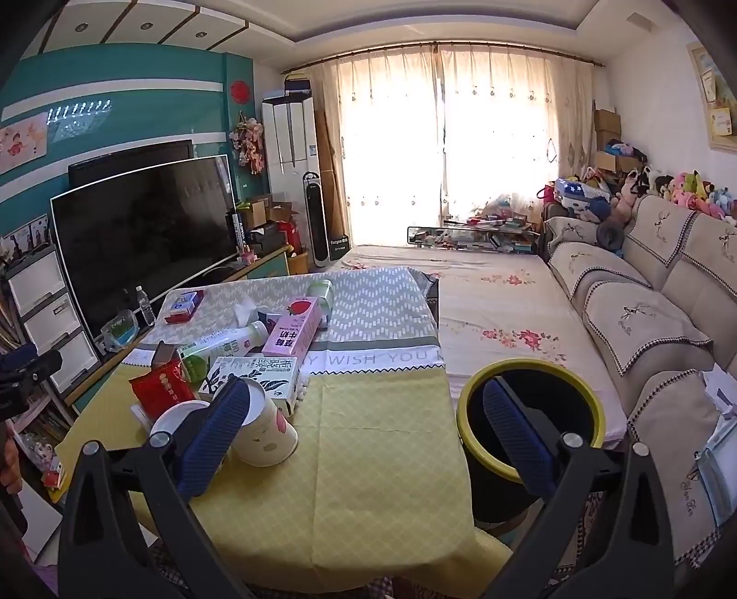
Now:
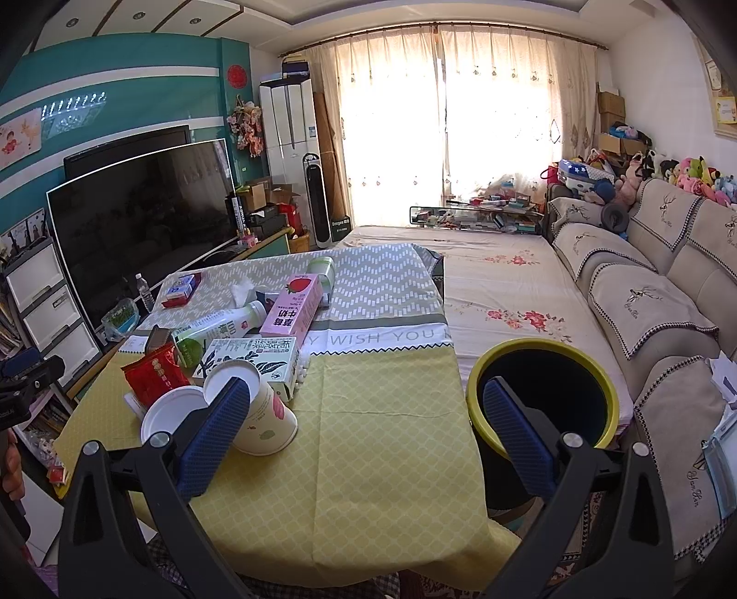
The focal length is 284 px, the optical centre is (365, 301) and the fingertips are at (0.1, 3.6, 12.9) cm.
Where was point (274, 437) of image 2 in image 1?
[277, 449]
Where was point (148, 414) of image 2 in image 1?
[155, 425]
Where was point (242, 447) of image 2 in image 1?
[246, 458]
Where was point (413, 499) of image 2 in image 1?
[405, 508]
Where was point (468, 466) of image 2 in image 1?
[456, 479]
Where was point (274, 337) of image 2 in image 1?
[276, 357]
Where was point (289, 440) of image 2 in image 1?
[290, 452]
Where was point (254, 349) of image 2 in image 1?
[257, 368]
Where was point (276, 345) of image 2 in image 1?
[278, 365]
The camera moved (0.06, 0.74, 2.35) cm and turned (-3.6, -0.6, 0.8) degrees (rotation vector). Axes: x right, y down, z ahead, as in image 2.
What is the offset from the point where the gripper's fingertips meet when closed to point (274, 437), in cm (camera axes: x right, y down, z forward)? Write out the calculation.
In image 1: (277, 449)
Lens distortion: too large to triangulate
Depth by eye ≈ 23.0 cm
Right of the camera ≈ -8.4 cm
Down from the camera ≈ 12.5 cm
Offset = (right, down, depth) − fingertips = (-8.4, 12.5, 23.0) − (0.1, 3.6, 12.9) = (-8.5, 8.9, 10.1) cm
Between the fingers? no
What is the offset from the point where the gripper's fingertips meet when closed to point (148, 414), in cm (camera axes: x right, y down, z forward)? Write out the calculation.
In image 1: (155, 425)
Lens distortion: too large to triangulate
Depth by eye ≈ 21.6 cm
Right of the camera ≈ -23.0 cm
Down from the camera ≈ 11.9 cm
Offset = (right, down, depth) − fingertips = (-23.0, 11.9, 21.6) − (0.1, 3.6, 12.9) = (-23.1, 8.3, 8.7) cm
Between the fingers? no
